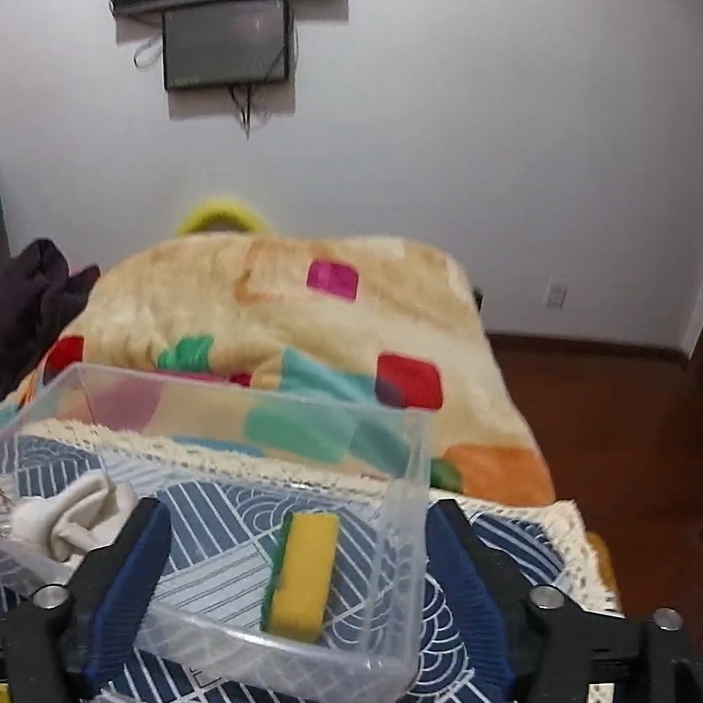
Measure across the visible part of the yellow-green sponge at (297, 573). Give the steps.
Real size: about 2.8 cm
Opposite edges: (273, 569), (330, 580)
Apparent size = sqrt((330 - 273)^2 + (580 - 569)^2) = 58 px
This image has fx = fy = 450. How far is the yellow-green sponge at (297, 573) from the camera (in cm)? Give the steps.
Distance = focal length * real size / apparent size = 450 * 2.8 / 58 = 21.7 cm
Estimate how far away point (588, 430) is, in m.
1.296
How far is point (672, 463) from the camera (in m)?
1.135
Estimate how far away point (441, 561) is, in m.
0.097
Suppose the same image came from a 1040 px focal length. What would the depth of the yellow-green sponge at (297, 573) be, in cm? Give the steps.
Distance = focal length * real size / apparent size = 1040 * 2.8 / 58 = 50.2 cm
